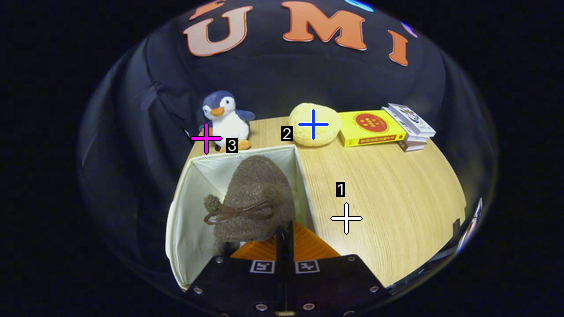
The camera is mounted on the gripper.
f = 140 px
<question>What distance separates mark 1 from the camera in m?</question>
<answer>0.29 metres</answer>
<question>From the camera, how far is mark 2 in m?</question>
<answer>0.37 metres</answer>
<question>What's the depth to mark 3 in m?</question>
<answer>0.43 metres</answer>
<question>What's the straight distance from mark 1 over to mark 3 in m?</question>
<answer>0.50 metres</answer>
